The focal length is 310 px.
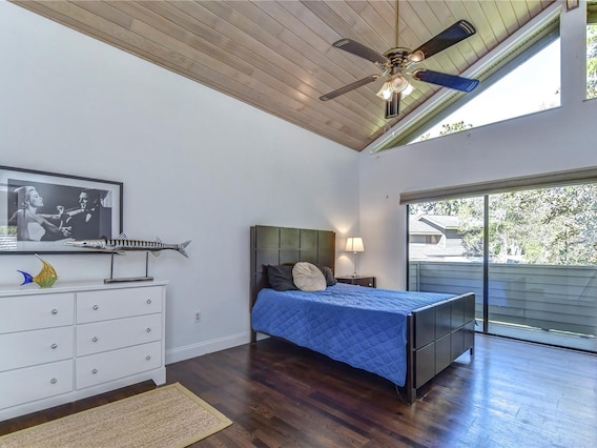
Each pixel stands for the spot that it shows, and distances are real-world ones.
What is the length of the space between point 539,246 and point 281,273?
3.31 m

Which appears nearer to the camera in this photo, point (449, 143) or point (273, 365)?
point (273, 365)

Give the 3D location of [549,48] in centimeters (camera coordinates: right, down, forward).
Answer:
(327, -228, 397)

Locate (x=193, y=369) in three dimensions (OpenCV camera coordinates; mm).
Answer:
(-1019, 1420, 3026)

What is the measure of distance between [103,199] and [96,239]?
0.37m

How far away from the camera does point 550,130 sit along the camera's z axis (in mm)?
3773

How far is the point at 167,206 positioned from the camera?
322 cm

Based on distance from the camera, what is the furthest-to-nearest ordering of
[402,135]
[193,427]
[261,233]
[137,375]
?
[402,135]
[261,233]
[137,375]
[193,427]

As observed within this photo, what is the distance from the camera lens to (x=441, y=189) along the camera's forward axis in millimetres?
4635

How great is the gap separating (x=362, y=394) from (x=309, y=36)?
3.47m

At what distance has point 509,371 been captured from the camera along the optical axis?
2934mm

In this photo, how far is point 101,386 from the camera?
2455mm

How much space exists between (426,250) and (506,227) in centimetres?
116

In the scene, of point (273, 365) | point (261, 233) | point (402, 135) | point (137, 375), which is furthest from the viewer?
point (402, 135)

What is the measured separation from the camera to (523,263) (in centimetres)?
399

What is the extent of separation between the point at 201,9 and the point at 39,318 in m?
2.75

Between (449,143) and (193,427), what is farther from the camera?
(449,143)

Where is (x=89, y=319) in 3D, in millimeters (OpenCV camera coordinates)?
(-1606, 733, 2403)

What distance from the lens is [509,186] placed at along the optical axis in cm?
400

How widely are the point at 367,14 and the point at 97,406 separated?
13.8 ft

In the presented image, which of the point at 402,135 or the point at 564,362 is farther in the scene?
the point at 402,135

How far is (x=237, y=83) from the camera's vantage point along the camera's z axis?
3615 millimetres

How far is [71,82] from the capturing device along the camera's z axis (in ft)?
8.83
